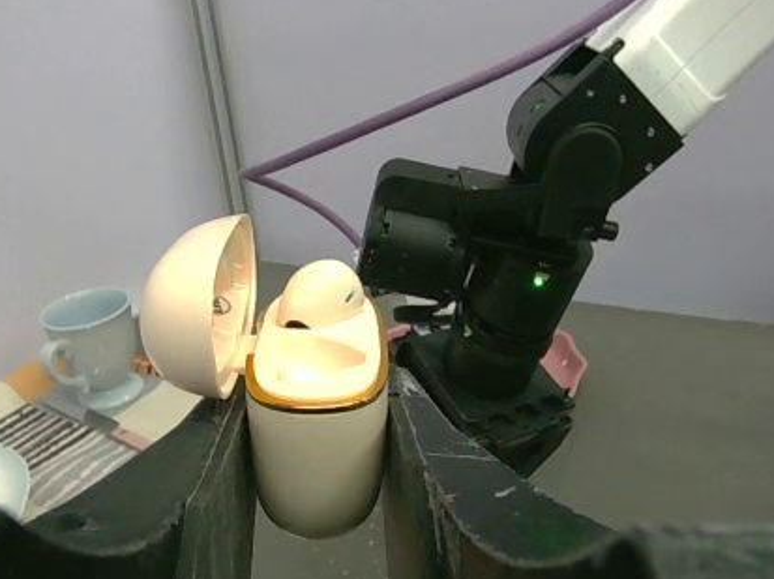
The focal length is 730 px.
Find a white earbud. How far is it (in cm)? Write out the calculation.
Location: (325, 295)
Opposite edges: (283, 294), (362, 294)
Span in the image = 362 - 283 = 79 px
Actual span ≈ 1.4 cm
Depth = focal length * actual span / span in the image = 730 * 1.4 / 79 = 12.9 cm
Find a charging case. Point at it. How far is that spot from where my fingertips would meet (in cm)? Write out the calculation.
Where the fingertips would meet: pixel (319, 386), depth ≈ 14.9 cm
Charging case: pixel (315, 383), depth ≈ 11.0 cm
Forward = object depth - fingertip depth = 11.0 - 14.9 = -3.9 cm
Right of the fingertips ≈ -0.1 cm
Down from the fingertips ≈ -0.5 cm
Total distance = sqrt(forward^2 + right^2 + down^2) = sqrt((-3.9)^2 + (-0.1)^2 + (-0.5)^2) = 3.9 cm
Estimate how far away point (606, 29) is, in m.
0.360
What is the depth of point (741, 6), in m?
0.319
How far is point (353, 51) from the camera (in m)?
0.862
